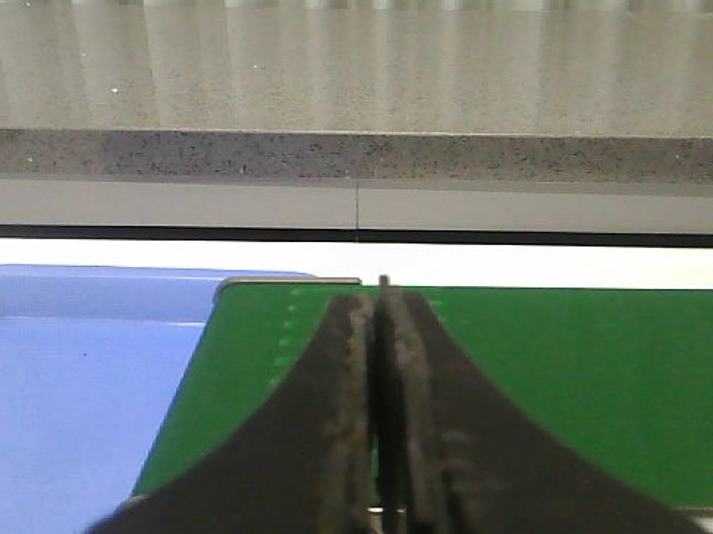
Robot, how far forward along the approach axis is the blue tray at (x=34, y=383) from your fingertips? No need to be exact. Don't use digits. twenty-five centimetres
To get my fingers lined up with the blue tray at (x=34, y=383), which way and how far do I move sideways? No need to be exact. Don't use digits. left by nineteen centimetres
